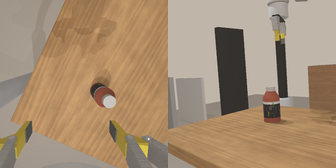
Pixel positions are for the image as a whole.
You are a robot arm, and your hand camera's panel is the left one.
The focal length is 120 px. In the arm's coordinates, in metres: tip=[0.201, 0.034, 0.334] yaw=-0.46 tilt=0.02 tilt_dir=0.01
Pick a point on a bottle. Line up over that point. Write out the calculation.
Bottle: pixel (103, 95)
Going straight down, the gripper lands at: (68, 84)
Offset right in the picture ≈ 0.081 m
Offset up in the picture ≈ -0.011 m
Picture right, in the arm's axes = (cos(yaw), sin(yaw)) = (cos(-0.46), sin(-0.46)) = (0.896, -0.444)
Picture up, in the arm's axes = (-sin(yaw), cos(yaw)) = (0.444, 0.896)
Move = offset right · picture right + offset up · picture up = 0.081 · (0.896, -0.444) + (-0.011) · (0.444, 0.896) = (0.068, -0.046) m
Goal = tip + move = (0.201, 0.034) + (0.068, -0.046) = (0.269, -0.012) m
Length of the move = √(0.068² + (-0.046)²) = 0.082 m
Lined up already (within 0.02 m)? 0.082 ≥ 0.02, so no
